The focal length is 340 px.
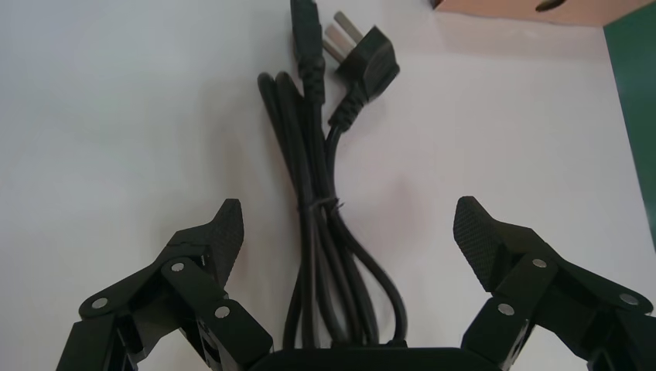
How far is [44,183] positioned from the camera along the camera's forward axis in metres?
0.144

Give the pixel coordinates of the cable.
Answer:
[317,209]

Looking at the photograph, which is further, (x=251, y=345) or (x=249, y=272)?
(x=249, y=272)

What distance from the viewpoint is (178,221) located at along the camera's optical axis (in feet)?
0.535

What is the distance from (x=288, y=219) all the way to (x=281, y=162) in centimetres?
3.2

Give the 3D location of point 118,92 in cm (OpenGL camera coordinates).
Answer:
(-10.1, 4.6, -16.0)

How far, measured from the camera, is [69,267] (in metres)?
0.144

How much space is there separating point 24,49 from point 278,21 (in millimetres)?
121

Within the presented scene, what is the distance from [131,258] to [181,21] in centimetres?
12.2

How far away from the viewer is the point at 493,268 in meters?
0.115

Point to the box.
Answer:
[541, 8]

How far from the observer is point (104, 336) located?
0.075 m

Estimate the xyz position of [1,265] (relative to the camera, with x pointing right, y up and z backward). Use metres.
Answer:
(-0.133, -0.031, -0.136)

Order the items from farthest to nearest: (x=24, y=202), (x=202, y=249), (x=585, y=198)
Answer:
(x=585, y=198) → (x=24, y=202) → (x=202, y=249)

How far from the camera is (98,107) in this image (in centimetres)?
15.6

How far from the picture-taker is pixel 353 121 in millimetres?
192

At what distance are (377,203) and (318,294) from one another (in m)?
0.067

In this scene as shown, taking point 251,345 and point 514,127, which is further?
point 514,127

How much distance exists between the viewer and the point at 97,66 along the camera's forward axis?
15.7 cm
